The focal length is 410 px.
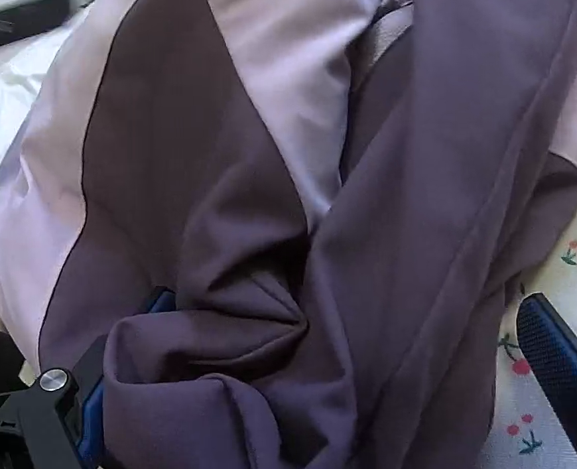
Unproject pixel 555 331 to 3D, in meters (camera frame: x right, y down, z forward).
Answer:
(0.063, 0.026, 0.082)

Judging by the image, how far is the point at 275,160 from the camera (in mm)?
92

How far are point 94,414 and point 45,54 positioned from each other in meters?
0.752

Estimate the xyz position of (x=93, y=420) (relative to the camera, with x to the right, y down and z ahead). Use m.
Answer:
(-0.041, 0.040, 0.073)

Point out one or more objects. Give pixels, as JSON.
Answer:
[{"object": "garment", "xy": [349, 146]}]

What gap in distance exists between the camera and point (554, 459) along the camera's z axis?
94 mm

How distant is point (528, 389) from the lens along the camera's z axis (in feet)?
0.369

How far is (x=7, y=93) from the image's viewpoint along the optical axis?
0.554 m

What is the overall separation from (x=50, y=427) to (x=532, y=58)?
13.1cm

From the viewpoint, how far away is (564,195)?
0.124m

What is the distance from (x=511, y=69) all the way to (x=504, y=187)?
2.9cm

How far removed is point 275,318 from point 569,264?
0.115 metres

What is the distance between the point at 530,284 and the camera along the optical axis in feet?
0.442

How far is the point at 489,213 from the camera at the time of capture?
0.082 meters

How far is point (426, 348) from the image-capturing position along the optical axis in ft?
0.266
